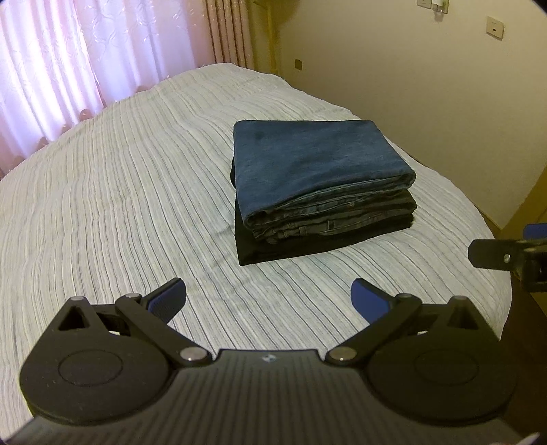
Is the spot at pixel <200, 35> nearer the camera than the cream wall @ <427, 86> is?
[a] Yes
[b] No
b
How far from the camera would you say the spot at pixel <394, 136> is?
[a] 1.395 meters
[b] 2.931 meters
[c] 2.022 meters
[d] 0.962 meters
a
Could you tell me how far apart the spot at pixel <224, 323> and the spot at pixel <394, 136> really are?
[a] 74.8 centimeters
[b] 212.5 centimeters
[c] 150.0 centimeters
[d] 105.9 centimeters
c
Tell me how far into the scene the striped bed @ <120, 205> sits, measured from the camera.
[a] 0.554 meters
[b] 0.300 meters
a
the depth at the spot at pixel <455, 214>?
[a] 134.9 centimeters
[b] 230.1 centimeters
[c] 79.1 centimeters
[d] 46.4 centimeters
d
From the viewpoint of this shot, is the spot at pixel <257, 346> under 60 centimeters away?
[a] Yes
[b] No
a
